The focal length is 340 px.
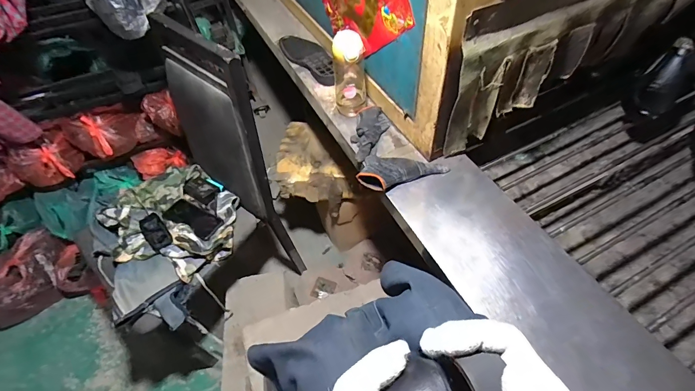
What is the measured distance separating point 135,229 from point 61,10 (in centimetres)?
92.1

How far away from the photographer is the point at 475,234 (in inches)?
25.26

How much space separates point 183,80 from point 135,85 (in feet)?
1.531

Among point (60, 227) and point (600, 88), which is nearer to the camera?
point (600, 88)

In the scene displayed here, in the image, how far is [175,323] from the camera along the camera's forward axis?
83.8 centimetres

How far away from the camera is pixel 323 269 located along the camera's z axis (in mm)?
1346

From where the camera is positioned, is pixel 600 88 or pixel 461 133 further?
pixel 600 88

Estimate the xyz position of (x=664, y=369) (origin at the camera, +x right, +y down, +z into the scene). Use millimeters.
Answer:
(452, 248, 491)

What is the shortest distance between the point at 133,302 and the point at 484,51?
92.0 centimetres

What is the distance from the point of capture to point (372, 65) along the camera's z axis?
2.643 ft

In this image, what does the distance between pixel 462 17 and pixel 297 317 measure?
33.61 inches

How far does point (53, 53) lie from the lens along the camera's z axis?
128.9 centimetres

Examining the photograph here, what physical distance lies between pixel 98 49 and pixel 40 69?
0.804ft

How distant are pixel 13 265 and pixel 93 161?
46.5 cm

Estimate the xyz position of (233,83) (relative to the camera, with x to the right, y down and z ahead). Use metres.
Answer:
(-0.240, -0.237, 0.726)

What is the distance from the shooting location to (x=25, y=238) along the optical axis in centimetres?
133.9

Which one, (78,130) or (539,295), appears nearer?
(539,295)

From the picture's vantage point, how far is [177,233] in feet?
3.020

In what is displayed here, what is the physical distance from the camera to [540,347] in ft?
1.738

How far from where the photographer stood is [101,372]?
1.193 metres

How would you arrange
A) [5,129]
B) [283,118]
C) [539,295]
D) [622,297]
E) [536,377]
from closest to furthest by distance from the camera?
[536,377] → [539,295] → [622,297] → [5,129] → [283,118]

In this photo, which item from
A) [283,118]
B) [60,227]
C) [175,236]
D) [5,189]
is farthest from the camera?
[283,118]

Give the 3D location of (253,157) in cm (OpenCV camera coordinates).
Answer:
(-24.1, -9.6, 87.8)
